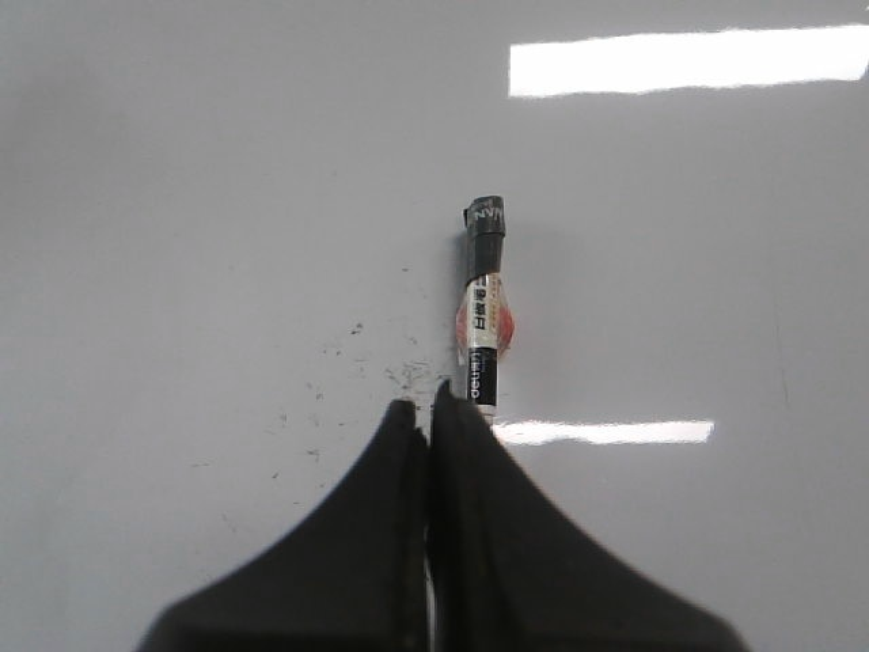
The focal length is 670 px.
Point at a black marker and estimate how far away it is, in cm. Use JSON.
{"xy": [484, 216], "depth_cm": 34.2}
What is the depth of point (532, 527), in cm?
7.3
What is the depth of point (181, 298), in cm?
36.3
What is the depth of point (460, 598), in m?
0.070
